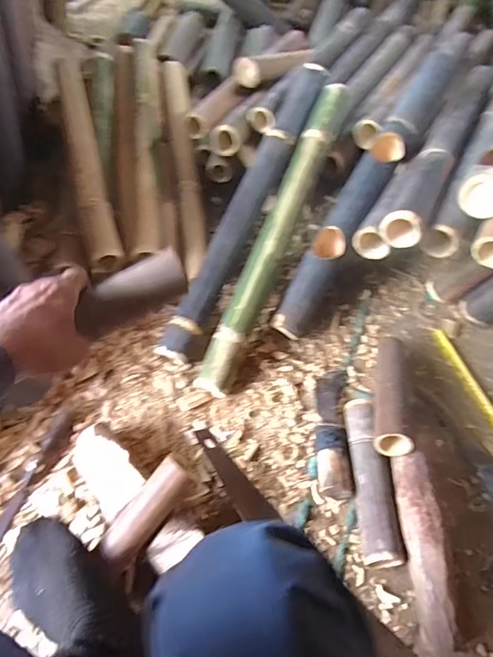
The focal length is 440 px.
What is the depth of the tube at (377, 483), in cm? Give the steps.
Edge pixels: (355, 398), (386, 568)
Real size ≈ 26.8 cm
Apparent size = √((386 − 355)² + (568 − 398)²) = 173 px
Depth = focal length × real size / apparent size = 440 × 26.8 / 173 = 68.2 cm
